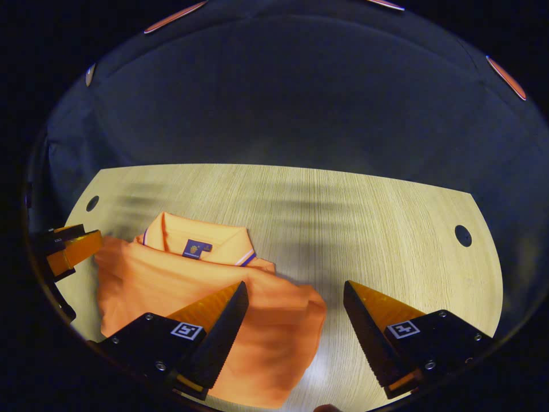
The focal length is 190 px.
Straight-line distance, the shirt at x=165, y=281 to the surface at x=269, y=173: 26.2 centimeters.
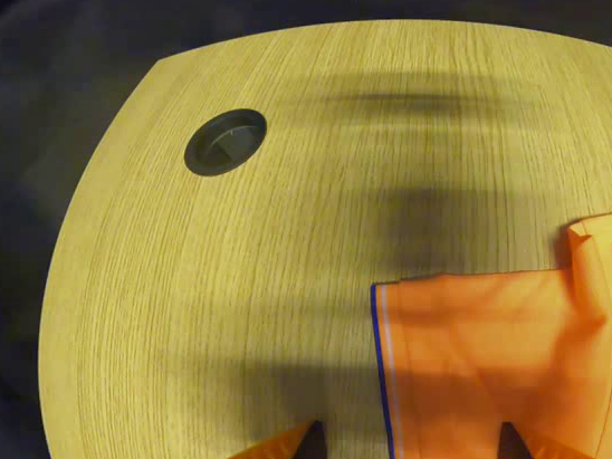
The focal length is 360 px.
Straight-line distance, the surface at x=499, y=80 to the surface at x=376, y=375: 20.7 centimeters.
